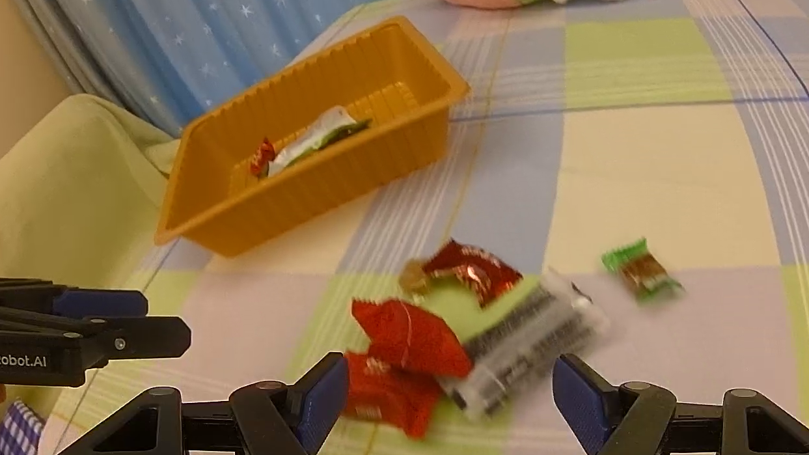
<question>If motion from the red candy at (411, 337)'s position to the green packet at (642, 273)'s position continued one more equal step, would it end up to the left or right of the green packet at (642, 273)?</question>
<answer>right</answer>
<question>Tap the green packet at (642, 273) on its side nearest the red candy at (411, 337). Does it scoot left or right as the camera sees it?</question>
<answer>right</answer>
